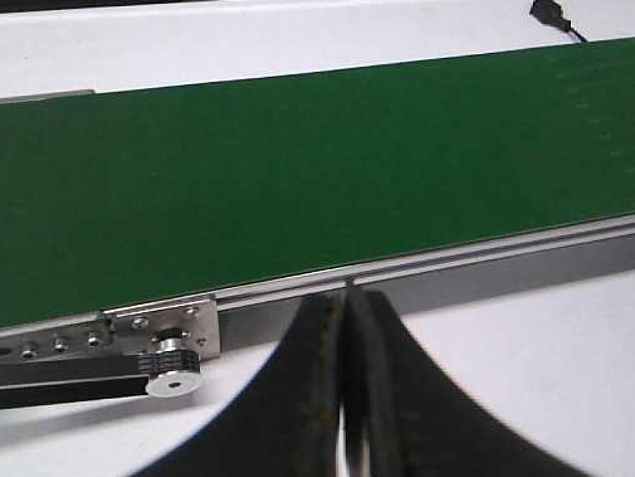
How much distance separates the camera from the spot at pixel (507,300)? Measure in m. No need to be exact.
0.39 m
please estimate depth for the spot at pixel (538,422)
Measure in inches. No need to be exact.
14 in
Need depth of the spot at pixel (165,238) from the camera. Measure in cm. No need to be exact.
32 cm
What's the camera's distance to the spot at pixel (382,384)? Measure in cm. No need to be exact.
9 cm
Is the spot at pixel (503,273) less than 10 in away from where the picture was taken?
Nope
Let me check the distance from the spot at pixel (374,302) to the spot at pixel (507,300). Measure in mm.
301 mm
